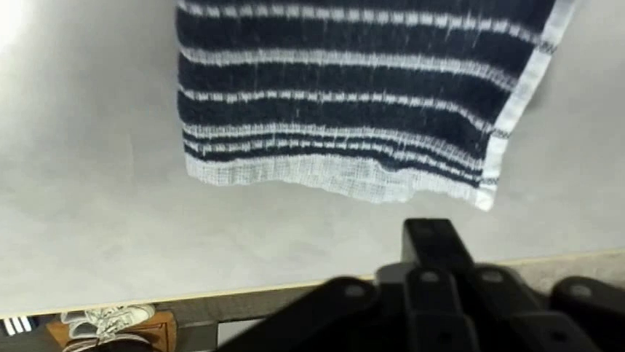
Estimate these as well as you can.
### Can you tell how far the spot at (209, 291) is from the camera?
approximately 37.3cm

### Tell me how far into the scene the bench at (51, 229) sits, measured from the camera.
approximately 31.2cm

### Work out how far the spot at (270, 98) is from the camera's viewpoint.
approximately 23.8cm

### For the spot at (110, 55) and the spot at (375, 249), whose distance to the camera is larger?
the spot at (375, 249)

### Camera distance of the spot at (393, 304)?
approximately 12.3cm

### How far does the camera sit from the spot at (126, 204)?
approximately 30.3cm

